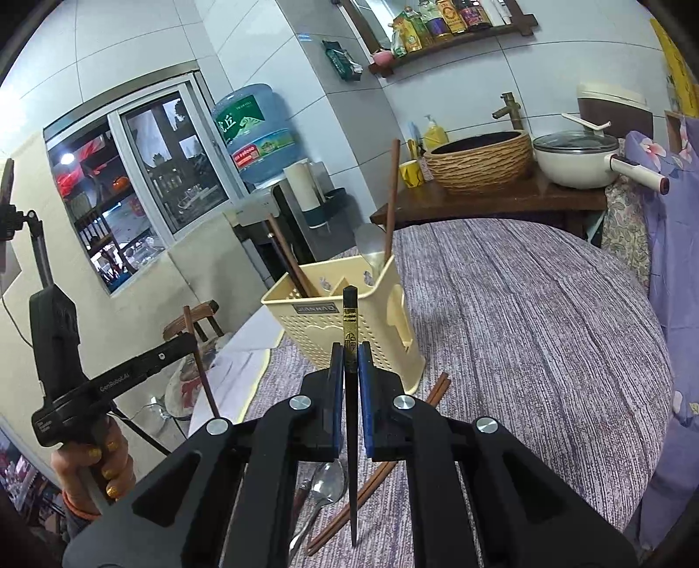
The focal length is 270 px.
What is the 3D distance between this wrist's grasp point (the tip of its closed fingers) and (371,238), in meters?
0.15

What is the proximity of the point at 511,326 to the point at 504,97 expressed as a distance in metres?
0.88

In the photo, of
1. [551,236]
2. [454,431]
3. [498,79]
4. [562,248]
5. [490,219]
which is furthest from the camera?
[498,79]

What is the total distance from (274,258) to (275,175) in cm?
35.4

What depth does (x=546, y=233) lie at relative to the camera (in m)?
0.41

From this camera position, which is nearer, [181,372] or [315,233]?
[181,372]

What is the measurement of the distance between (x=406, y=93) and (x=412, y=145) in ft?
0.83

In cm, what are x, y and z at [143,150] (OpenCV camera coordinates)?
(-88.2, -56.0, 78.8)

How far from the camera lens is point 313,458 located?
6.1cm

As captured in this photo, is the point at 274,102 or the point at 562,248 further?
the point at 274,102

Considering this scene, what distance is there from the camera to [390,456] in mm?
62

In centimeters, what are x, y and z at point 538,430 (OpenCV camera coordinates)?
(17.4, 13.8, 17.6)

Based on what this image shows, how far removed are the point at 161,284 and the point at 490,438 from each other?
3.609 ft

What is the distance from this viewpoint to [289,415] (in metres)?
0.07

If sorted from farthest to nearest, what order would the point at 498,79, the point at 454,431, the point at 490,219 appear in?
the point at 498,79, the point at 490,219, the point at 454,431

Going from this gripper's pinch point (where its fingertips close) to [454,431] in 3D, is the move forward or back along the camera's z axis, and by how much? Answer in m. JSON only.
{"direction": "back", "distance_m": 0.065}

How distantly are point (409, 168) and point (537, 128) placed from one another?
580mm

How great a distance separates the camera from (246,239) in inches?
43.49

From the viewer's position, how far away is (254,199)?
89.3 centimetres

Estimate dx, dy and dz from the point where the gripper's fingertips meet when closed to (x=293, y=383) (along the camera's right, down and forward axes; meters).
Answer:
(-0.085, 0.114, 0.247)

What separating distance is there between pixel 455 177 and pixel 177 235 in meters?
1.04

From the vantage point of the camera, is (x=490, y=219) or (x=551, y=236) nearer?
(x=551, y=236)

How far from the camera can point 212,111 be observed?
0.78 meters

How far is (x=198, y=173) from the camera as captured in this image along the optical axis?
3.266 feet

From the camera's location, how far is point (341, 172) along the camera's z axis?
968 mm

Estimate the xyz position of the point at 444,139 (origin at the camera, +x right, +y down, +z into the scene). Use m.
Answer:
(0.400, -0.605, 0.971)

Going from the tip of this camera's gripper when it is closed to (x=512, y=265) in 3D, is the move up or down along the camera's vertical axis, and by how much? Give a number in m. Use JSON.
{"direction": "up", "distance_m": 0.064}
